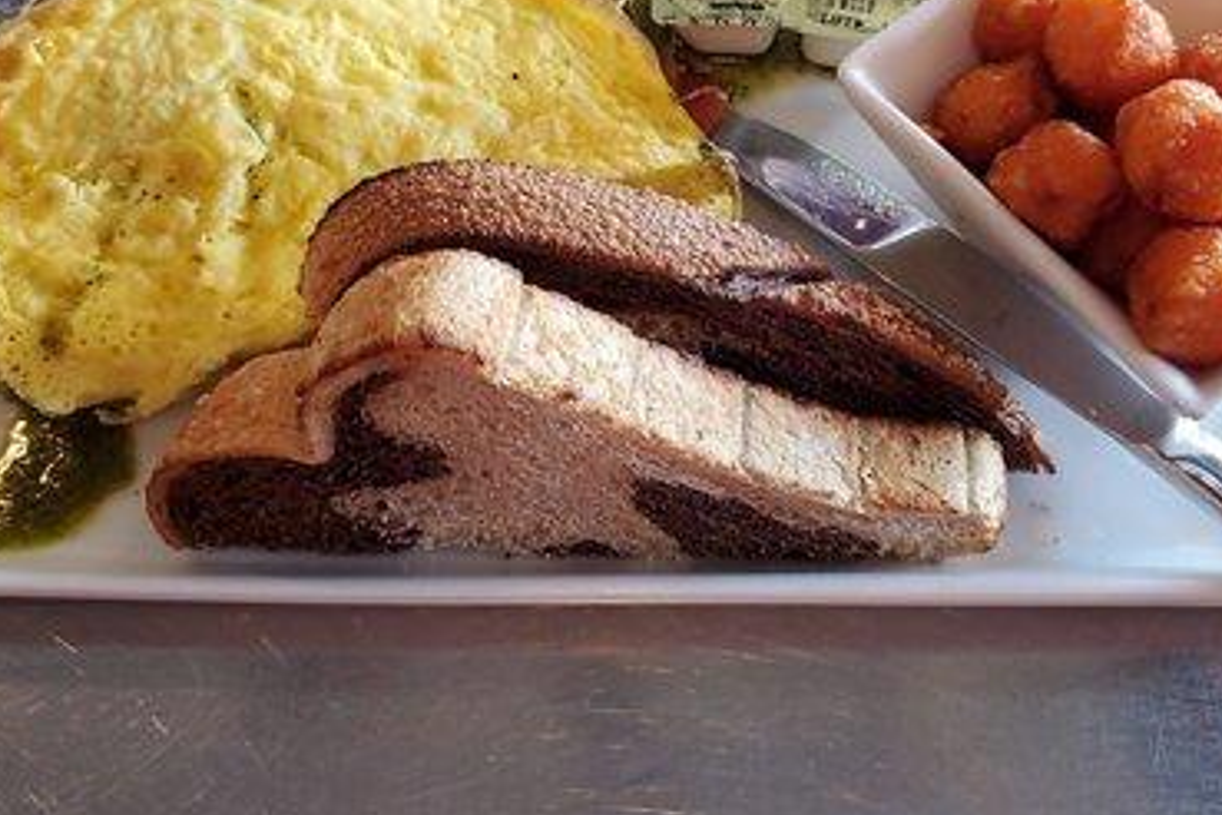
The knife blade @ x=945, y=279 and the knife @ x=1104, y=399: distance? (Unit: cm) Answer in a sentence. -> Taking depth into account, the knife blade @ x=945, y=279 and the knife @ x=1104, y=399 are 3.8cm apart.
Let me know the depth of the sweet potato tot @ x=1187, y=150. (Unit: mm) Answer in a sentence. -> Along the camera's viewing axis, the sweet potato tot @ x=1187, y=150 is 404mm out.
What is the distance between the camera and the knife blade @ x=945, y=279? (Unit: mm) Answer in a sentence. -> Looking through the camera, the knife blade @ x=945, y=279 is about 443mm away.
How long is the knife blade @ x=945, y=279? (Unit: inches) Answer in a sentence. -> Along its longest axis, the knife blade @ x=945, y=279 measures 4.2in.
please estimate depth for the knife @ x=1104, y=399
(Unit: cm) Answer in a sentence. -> Looking through the camera, the knife @ x=1104, y=399 is about 42.9cm away.
